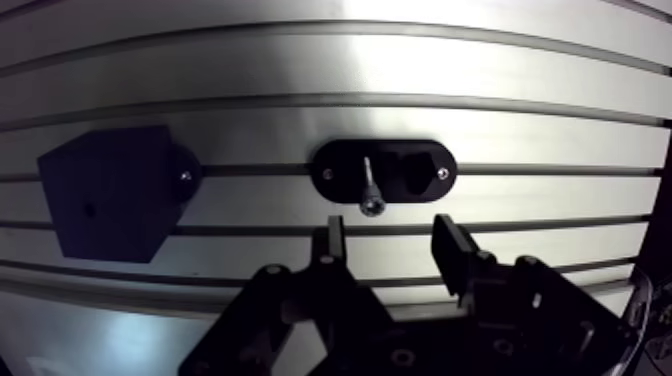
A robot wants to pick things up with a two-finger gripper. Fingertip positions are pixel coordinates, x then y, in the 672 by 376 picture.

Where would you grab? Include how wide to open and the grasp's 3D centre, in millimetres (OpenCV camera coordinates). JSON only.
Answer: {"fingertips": [[403, 223], [425, 111]], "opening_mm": 86, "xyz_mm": [66, -15, 269]}

